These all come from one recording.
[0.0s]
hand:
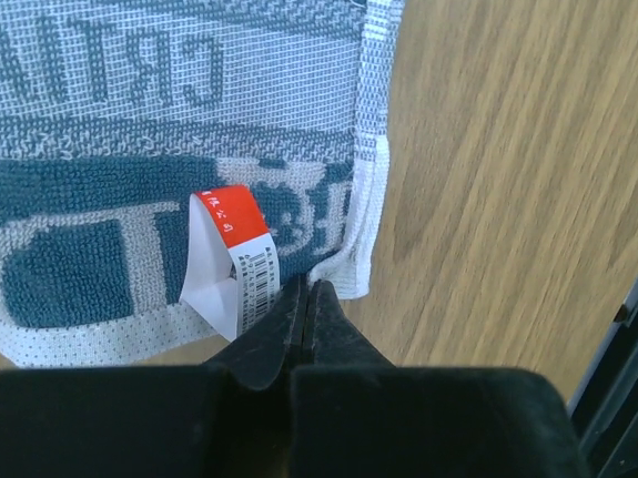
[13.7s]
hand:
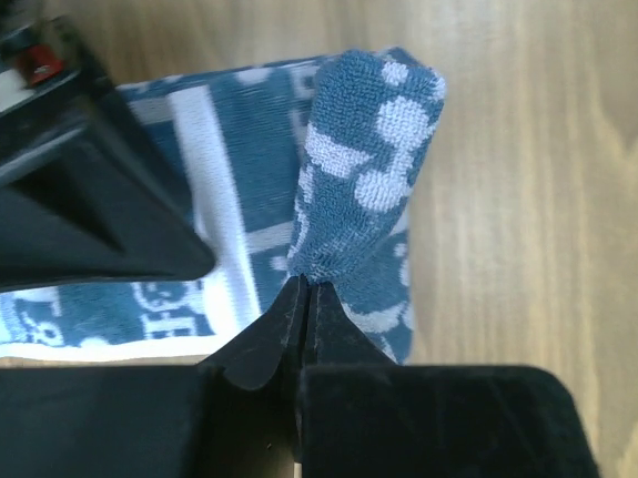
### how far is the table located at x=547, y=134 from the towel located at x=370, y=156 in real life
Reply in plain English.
About 0.110 meters, straight-line.

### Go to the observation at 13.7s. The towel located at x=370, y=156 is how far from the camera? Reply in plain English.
It's roughly 0.124 meters from the lens.

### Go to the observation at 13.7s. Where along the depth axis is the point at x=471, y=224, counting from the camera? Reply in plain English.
0.199 meters or so.

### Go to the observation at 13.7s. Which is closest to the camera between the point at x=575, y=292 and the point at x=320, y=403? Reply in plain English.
The point at x=320, y=403, I think.

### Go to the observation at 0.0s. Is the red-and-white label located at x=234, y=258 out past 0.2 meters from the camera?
Nope.

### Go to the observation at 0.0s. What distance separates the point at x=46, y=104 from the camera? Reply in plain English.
Its depth is about 0.105 meters.

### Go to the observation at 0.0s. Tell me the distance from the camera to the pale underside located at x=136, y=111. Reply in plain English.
About 0.112 meters from the camera.

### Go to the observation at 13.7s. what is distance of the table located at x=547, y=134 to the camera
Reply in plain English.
That's 0.188 meters.

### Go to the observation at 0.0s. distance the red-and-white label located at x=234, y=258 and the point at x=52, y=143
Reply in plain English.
The distance is about 0.053 meters.

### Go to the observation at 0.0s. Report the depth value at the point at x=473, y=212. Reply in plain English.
Roughly 0.155 meters from the viewpoint.

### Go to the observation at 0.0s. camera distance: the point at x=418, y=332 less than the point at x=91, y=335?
Nope.

